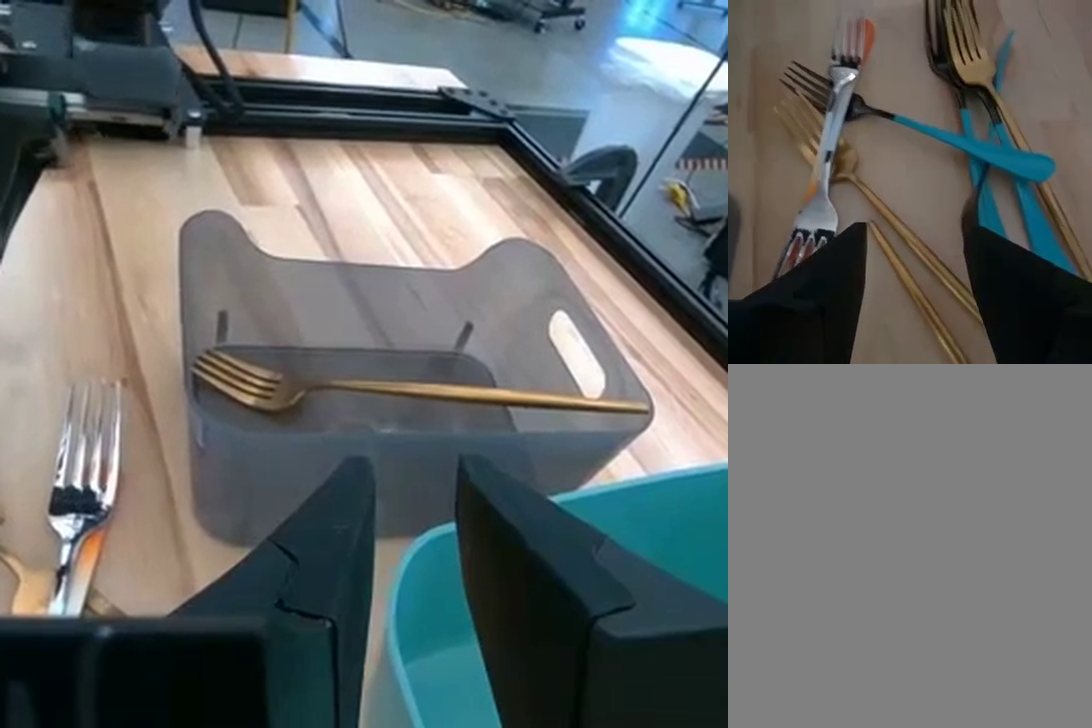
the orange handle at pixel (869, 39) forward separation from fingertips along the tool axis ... 16.4 cm.
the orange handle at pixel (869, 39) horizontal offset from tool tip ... 2.8 cm left.
